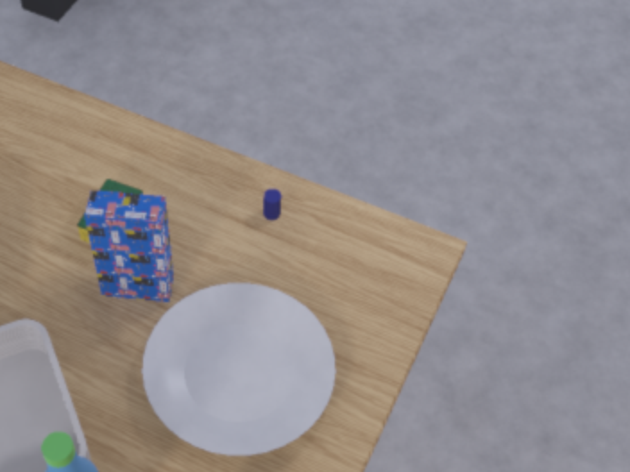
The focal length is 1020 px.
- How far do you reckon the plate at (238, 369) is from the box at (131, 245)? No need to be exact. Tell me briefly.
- Close to 0.2 meters.
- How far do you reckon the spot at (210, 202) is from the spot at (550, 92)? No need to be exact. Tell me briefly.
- Close to 1.6 meters.
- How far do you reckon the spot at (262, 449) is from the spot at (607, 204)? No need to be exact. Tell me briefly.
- Close to 1.6 meters.
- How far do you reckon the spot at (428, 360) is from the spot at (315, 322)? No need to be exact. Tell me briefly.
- Close to 1.0 meters.
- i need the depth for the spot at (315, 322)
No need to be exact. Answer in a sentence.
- It's about 1.3 meters away.
